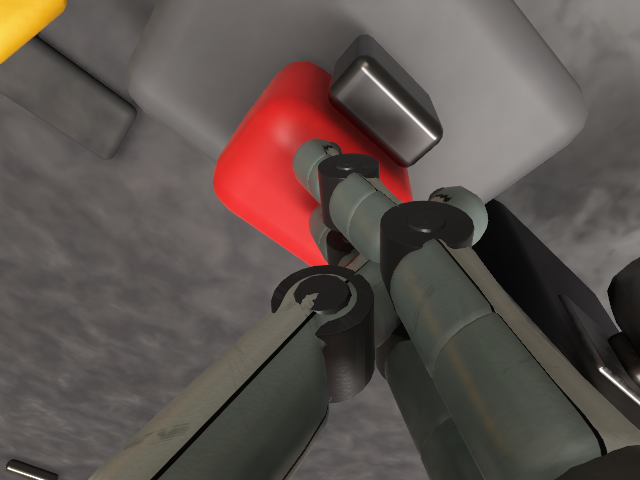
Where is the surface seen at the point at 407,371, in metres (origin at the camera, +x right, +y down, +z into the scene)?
(0.017, 0.026, 0.078)

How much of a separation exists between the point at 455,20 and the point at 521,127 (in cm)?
6.1

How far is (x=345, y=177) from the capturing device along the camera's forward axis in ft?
0.32

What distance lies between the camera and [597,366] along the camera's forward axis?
220mm

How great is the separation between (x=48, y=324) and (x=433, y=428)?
57.5 centimetres

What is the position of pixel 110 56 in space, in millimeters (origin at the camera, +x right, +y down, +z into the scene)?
(-156, -137, 293)

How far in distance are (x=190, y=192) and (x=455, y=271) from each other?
0.34 meters

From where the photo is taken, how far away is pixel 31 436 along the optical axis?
717 millimetres

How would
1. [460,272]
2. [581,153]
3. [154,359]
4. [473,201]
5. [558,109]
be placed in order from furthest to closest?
[154,359], [581,153], [558,109], [473,201], [460,272]

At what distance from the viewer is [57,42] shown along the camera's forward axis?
0.953 ft

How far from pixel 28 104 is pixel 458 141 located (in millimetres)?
321

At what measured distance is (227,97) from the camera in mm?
193

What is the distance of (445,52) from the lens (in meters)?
0.17

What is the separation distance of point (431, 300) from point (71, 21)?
1.106 feet

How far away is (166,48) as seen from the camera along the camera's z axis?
0.600 feet

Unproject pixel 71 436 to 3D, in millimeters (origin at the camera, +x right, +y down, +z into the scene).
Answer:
(-444, 351, 703)

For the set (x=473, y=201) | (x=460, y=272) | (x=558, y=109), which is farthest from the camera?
(x=558, y=109)

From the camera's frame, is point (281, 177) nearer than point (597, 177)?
Yes

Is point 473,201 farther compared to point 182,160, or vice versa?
point 182,160

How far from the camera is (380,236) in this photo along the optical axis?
0.08 m

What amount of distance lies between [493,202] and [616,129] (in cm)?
9.9

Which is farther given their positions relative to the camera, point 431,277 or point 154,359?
point 154,359

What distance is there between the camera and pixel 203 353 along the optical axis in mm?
514
